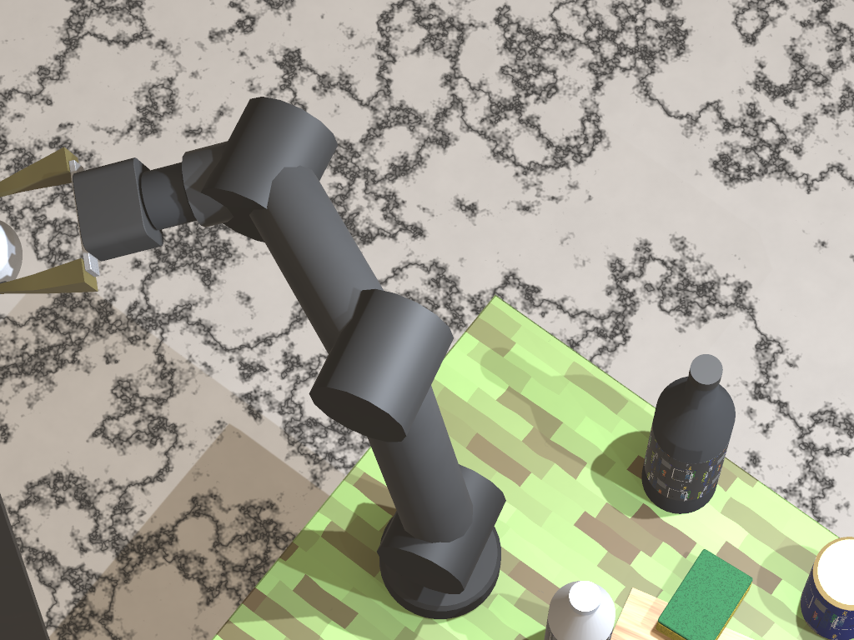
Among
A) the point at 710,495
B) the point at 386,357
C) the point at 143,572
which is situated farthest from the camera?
the point at 143,572

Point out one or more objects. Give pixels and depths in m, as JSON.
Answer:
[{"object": "bottle", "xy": [689, 439], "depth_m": 3.068}]

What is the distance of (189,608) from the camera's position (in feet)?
13.731

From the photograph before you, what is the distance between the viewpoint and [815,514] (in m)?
4.242

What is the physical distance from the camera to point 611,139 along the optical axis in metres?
4.442

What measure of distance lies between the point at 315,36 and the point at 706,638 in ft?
5.127

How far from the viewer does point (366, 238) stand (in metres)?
4.383

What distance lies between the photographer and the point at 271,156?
113.57 inches

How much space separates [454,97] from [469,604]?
1.409m

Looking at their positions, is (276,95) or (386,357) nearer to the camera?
(386,357)

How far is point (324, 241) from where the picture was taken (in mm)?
2838

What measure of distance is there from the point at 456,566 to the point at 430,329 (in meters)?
0.374

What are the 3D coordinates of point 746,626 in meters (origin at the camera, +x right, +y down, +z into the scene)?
(0.315, 0.301, 3.206)

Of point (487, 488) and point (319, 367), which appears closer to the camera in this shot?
point (487, 488)

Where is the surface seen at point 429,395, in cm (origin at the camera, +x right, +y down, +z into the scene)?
(0.2, 6.6, 283.8)

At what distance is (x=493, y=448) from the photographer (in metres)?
3.273

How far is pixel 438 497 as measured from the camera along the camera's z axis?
9.791 ft

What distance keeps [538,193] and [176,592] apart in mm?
737
